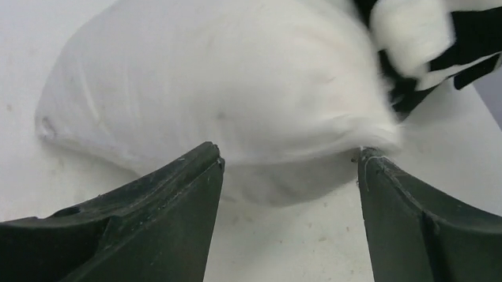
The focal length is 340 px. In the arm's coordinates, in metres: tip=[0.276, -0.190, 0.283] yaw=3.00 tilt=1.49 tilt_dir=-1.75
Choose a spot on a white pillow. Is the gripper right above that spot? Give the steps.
White pillow: pixel (230, 41)
Spot straight below the gripper: (184, 257)
Offset right in the picture ≈ -0.030 m (as if seen from straight overhead; perspective puts the point's pixel right of the landing spot)
Offset up in the picture ≈ 0.073 m
Picture right, in the arm's axes = (cos(yaw), sin(yaw)) = (cos(3.00), sin(3.00)) = (-0.990, 0.141)
Picture up, in the arm's axes = (-sin(yaw), cos(yaw)) = (-0.141, -0.990)
Move = offset right × picture right + offset up × picture up = -0.030 × (-0.990, 0.141) + 0.073 × (-0.141, -0.990) = (0.019, -0.076) m
Goal = tip + move = (0.276, -0.190) + (0.019, -0.076) = (0.295, -0.266) m
Distance to move = √(0.019² + (-0.076)²) = 0.078 m
Lined up (within 0.02 m)? 0.078 ≥ 0.02, so no
